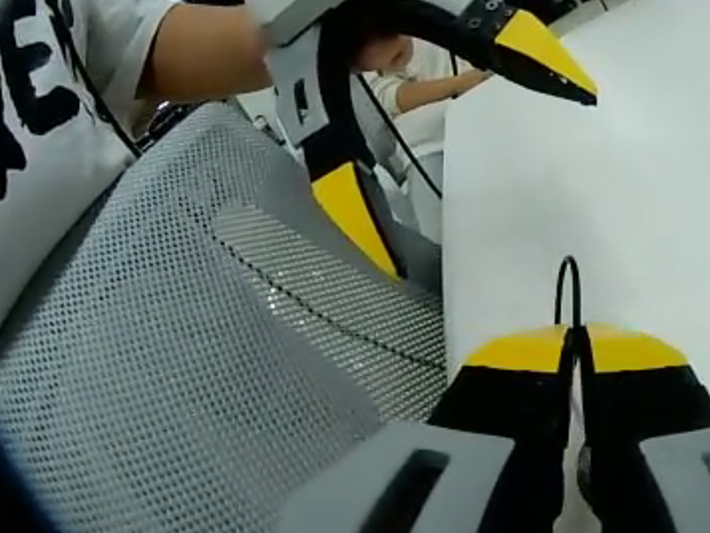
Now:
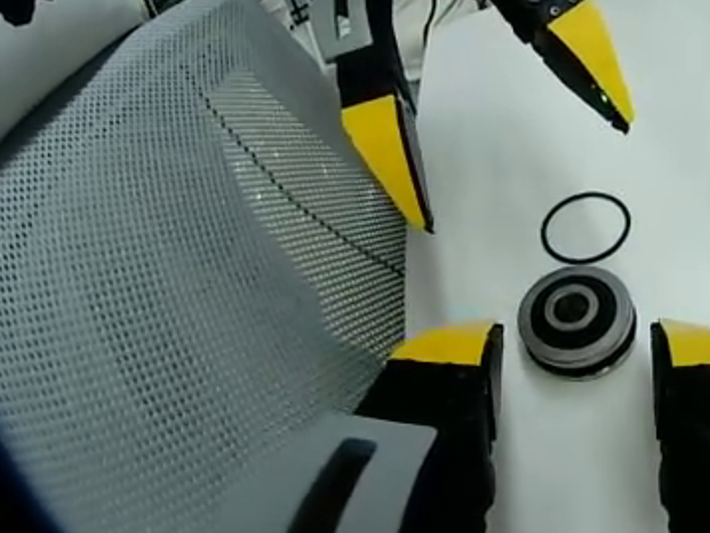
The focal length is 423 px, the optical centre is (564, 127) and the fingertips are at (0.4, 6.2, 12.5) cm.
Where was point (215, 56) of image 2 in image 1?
[210, 186]
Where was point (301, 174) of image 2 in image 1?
[336, 297]
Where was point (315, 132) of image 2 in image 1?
[331, 251]
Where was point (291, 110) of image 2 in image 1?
[300, 231]
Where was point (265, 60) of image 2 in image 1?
[260, 181]
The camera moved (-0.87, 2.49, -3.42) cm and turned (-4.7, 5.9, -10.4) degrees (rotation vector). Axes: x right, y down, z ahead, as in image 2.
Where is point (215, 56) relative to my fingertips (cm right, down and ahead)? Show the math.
Match in image 1: (210, 186)
Lens distortion: too large to triangulate
Depth ≈ 18.0 cm
Right of the camera ≈ -20.2 cm
Down from the camera ≈ -4.1 cm
From the fingertips = (right, down, depth) - fingertips = (-20.2, -4.1, 18.0) - (0.4, 6.2, 12.5) = (-20.6, -10.3, 5.5) cm
Would closing now pinch that exact spot? no
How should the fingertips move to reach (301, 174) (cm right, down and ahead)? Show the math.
Match in image 1: (336, 297)
Lens distortion: too large to triangulate
Depth ≈ 21.2 cm
Right of the camera ≈ -15.4 cm
Down from the camera ≈ 2.7 cm
From the fingertips = (right, down, depth) - fingertips = (-15.4, 2.7, 21.2) - (0.4, 6.2, 12.5) = (-15.8, -3.5, 8.7) cm
Would closing now pinch that exact spot? no
